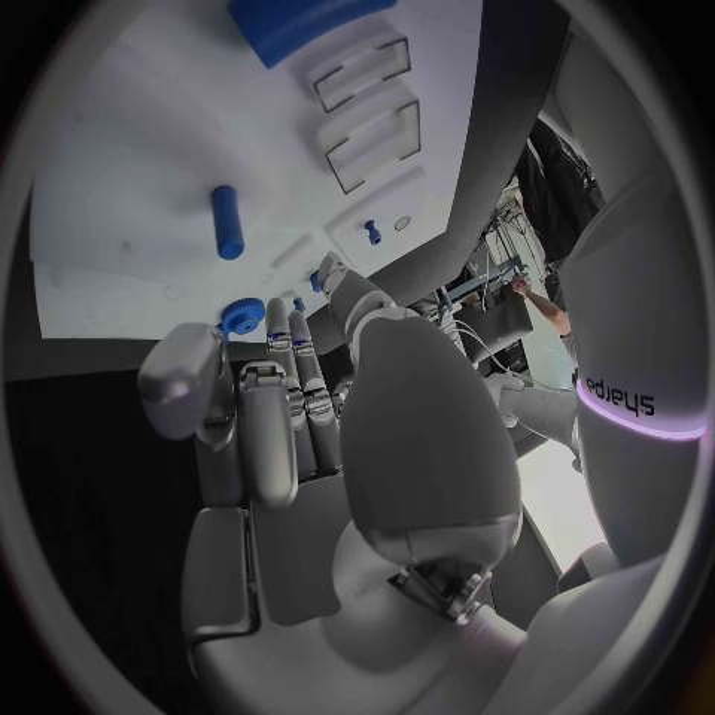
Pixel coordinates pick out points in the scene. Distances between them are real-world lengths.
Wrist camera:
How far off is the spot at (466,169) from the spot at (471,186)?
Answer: about 4.6 centimetres
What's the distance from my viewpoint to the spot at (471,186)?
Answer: about 21.4 centimetres
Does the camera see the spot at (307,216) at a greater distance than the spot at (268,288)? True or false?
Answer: false
